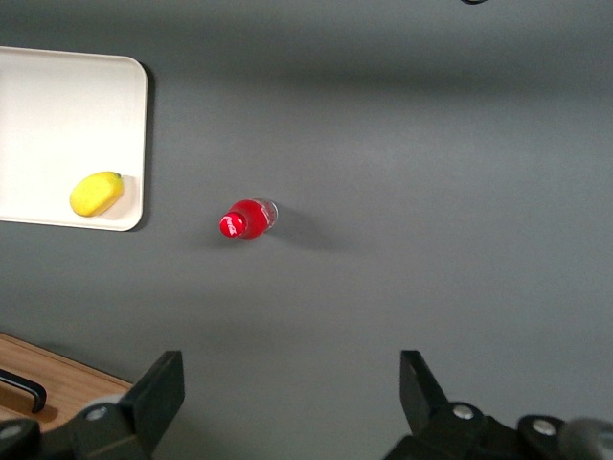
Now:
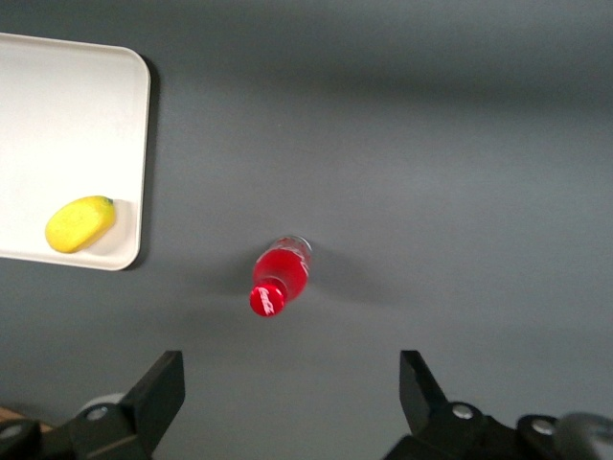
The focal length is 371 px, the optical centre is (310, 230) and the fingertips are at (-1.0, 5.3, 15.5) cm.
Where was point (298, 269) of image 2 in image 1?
[258, 212]
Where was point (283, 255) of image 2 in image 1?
[249, 203]
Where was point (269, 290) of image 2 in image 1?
[232, 218]
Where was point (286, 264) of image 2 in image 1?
[250, 208]
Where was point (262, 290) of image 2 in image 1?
[228, 218]
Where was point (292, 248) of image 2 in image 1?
[258, 201]
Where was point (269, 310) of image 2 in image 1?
[233, 232]
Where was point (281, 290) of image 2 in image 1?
[242, 220]
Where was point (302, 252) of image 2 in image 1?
[266, 207]
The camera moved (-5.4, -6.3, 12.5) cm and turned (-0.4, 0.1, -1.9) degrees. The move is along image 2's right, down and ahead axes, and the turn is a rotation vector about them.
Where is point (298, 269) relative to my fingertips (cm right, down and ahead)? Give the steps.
In image 1: (258, 212)
Lens distortion: small
With the camera's turn undone = (258, 212) rotated by (0.4, -0.1, 1.9) degrees = (258, 208)
Disparity in y = 208 - 269 = -61 px
Pixels from centre = 208 - 230 = -22 px
Depth = (focal length * move down - pixels from centre * move ahead) / disparity = (371 * (-6.3) - (-22) * 12.5) / (-61) = (-2337.3 - (-275)) / (-61) = -2062.3 / (-61) = 33.8 cm
Right of the camera = (x - centre x) * depth / focal length = (298 - 310) * 33.8 / 371 = -1.1 cm
Down from the camera = (y - centre y) * depth / focal length = (269 - 230) * 33.8 / 371 = 3.6 cm
From the fingertips = (right, down, depth) - fingertips = (-1.1, 3.6, 33.8) - (-1.0, 5.3, 15.5) = (-0.1, -1.7, 18.3) cm
Would closing now pinch that exact spot? no
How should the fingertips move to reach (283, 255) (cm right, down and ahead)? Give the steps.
In image 1: (249, 203)
Lens distortion: small
With the camera's turn undone = (249, 203) rotated by (0.4, -0.1, 1.9) degrees = (249, 198)
Disparity in y = 198 - 255 = -57 px
Pixels from centre = 198 - 230 = -32 px
Depth = (focal length * move down - pixels from centre * move ahead) / disparity = (371 * (-6.3) - (-32) * 12.5) / (-57) = (-2337.3 - (-400)) / (-57) = -1937.3 / (-57) = 34.0 cm
Right of the camera = (x - centre x) * depth / focal length = (283 - 310) * 34.0 / 371 = -2.5 cm
Down from the camera = (y - centre y) * depth / focal length = (255 - 230) * 34.0 / 371 = 2.3 cm
From the fingertips = (right, down, depth) - fingertips = (-2.5, 2.3, 34.0) - (-1.0, 5.3, 15.5) = (-1.5, -3.0, 18.5) cm
Would closing now pinch that exact spot? no
